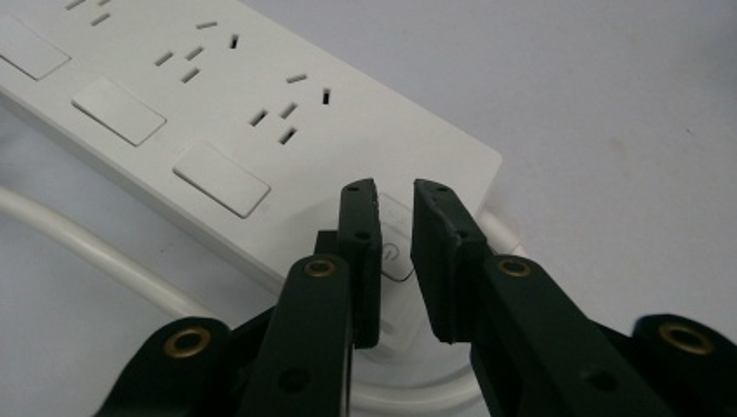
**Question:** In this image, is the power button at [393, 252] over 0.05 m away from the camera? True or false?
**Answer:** true

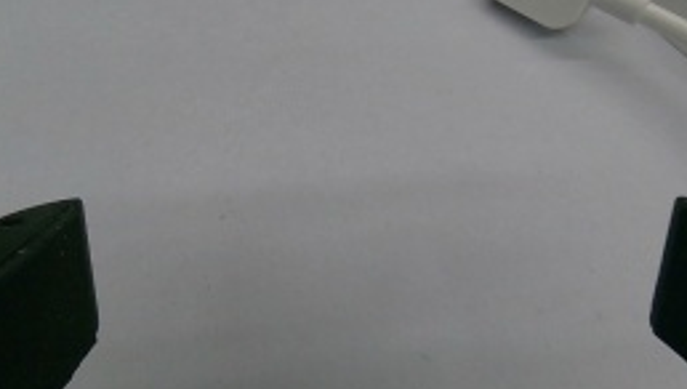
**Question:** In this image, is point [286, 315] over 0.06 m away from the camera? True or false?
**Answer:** true

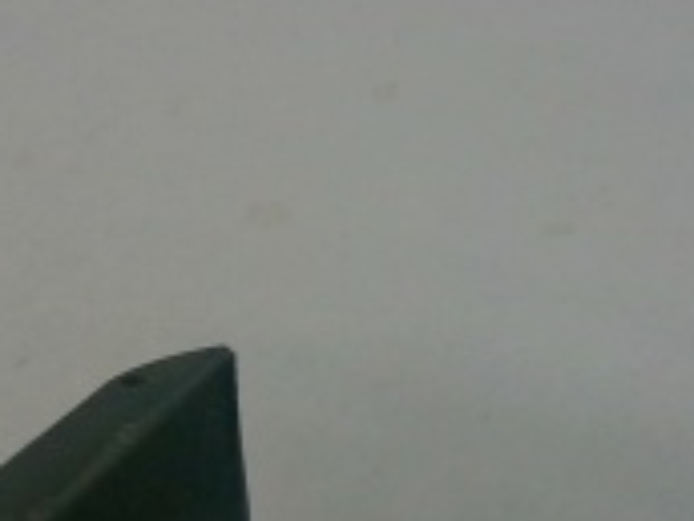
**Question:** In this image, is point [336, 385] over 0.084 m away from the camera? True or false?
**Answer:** true

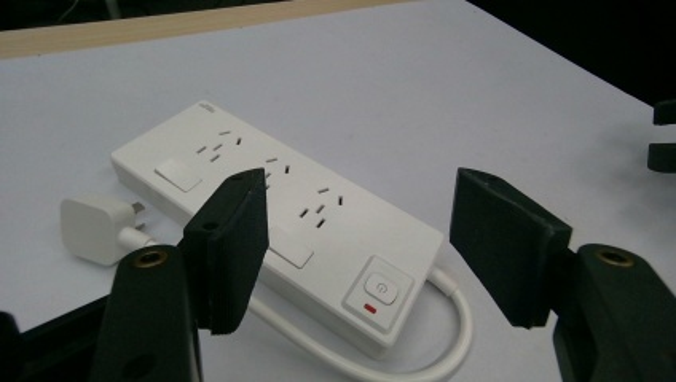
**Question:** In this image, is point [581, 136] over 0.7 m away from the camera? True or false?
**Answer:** false

